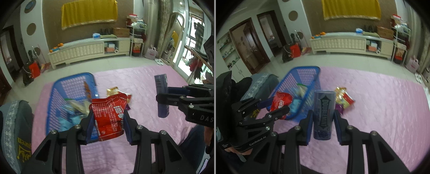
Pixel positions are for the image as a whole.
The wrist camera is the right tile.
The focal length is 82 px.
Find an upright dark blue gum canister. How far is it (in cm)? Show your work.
Pixel: (323, 113)
Opposite edges: (313, 114), (333, 115)
Size in the image = sqrt((333 - 313)^2 + (115 - 114)^2) = 20 px
Actual size: about 2.8 cm
Depth = focal length * actual size / size in the image = 82 * 2.8 / 20 = 11.5 cm
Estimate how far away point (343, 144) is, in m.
0.07
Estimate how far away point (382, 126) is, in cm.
23.9
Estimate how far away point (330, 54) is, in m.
1.55
